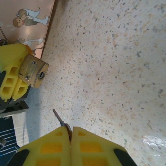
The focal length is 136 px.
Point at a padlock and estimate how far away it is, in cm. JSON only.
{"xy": [34, 72], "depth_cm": 13.9}
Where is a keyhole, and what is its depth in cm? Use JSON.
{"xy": [41, 74], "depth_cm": 14.1}
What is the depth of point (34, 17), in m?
0.16
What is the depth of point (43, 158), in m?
0.06
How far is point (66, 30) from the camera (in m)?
0.18
